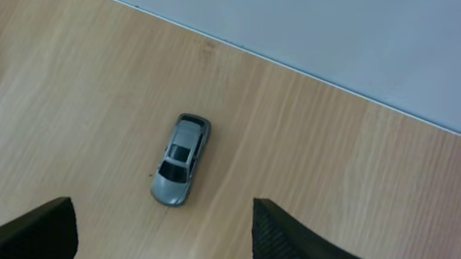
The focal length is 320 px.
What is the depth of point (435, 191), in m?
0.22
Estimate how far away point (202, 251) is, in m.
0.23
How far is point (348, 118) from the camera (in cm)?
23.9
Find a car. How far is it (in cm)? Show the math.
Position in the image: (179, 171)
Endpoints: (164, 204), (196, 115)
Span in the image = √((196 − 164)² + (204 − 115)²) = 95 px
True span ≈ 6.6 cm
Distance = focal length × true span / span in the image = 320 × 6.6 / 95 = 22.2 cm
